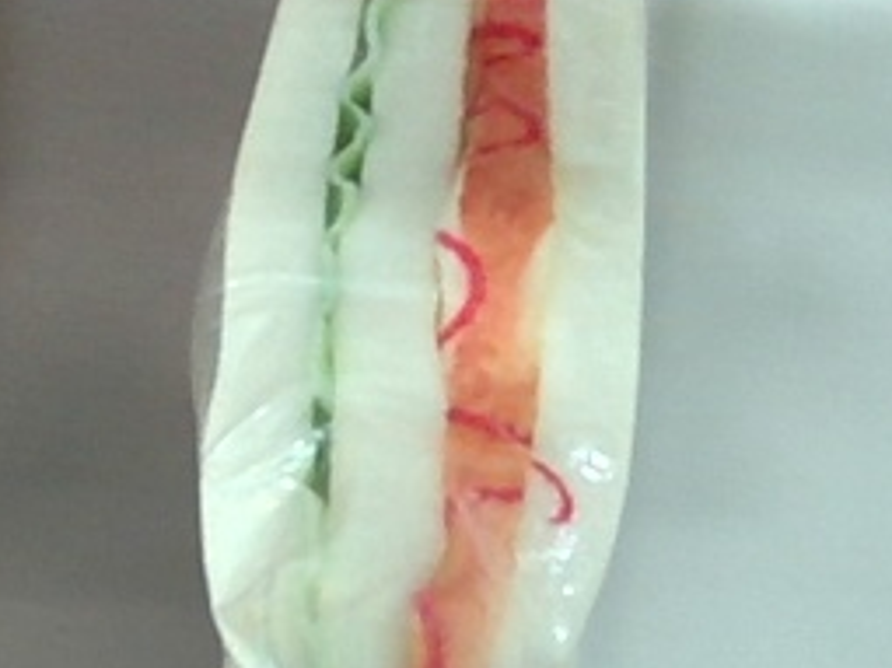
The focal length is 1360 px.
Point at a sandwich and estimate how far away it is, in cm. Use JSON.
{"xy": [421, 354], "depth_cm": 14.8}
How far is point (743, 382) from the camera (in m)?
0.295
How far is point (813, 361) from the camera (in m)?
0.291
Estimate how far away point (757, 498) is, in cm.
30.5
